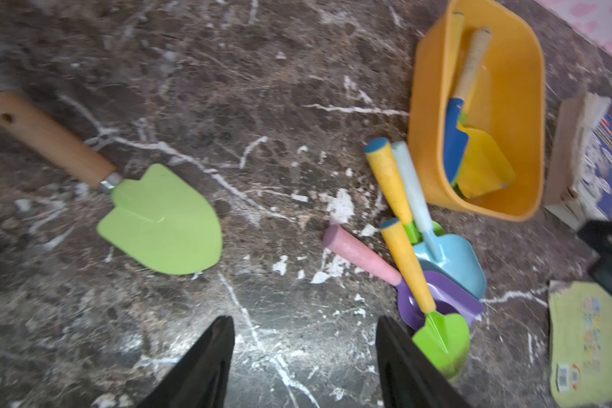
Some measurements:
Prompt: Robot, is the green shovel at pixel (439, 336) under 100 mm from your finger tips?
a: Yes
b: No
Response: b

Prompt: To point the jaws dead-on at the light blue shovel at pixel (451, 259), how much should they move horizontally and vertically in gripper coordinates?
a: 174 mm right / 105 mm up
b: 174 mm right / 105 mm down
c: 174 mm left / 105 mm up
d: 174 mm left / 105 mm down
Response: b

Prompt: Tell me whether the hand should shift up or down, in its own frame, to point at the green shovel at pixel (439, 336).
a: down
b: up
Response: a

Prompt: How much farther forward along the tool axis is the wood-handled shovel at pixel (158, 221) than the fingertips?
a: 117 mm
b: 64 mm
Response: a

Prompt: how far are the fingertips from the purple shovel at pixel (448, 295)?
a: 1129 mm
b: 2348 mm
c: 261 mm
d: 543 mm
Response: c

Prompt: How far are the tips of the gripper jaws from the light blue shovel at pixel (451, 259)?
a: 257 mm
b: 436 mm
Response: a

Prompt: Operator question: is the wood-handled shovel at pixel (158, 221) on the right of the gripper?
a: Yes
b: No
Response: b

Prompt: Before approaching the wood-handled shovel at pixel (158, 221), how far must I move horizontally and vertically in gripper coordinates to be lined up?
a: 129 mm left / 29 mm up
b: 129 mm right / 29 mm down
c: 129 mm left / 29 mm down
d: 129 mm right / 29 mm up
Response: c

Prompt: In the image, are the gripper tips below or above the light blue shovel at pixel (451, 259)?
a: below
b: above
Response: a

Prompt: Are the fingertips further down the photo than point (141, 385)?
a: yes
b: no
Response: b

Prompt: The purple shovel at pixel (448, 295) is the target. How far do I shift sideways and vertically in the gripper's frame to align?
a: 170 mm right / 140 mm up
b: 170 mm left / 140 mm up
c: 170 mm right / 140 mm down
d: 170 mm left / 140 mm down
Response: c

